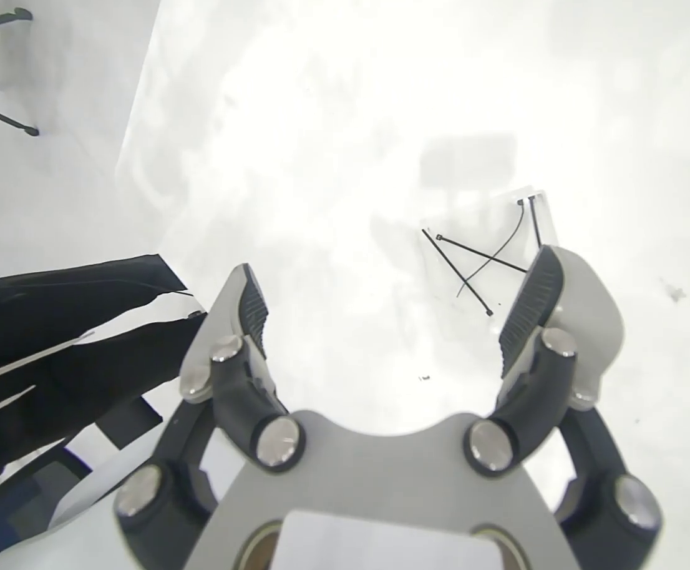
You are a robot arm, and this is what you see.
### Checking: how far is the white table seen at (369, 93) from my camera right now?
20.9 cm.

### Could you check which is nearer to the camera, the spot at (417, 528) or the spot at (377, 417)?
The spot at (417, 528).

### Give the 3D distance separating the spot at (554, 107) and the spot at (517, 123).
2.4 cm.

